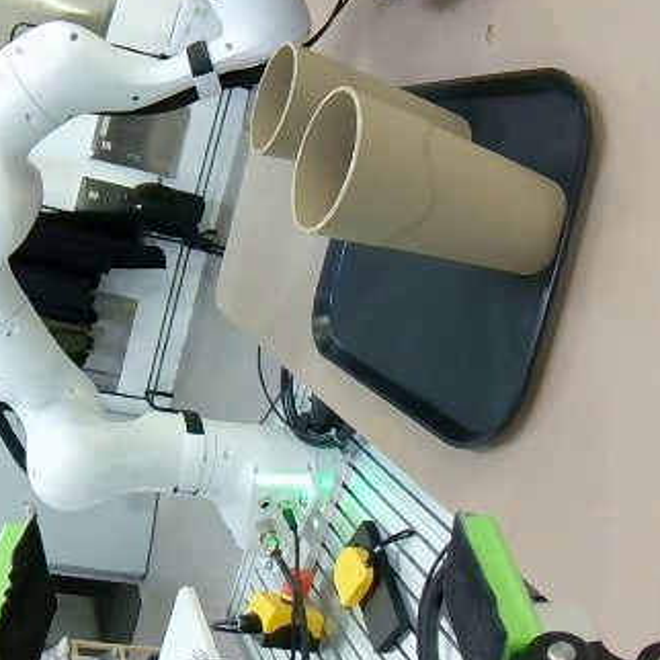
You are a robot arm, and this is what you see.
Operator: Give me the depth of the cup at [386, 179].
Robot: Looks like 38.2 cm.
Operator: how wide the cup at [386, 179] is?
Robot: 7.1 cm
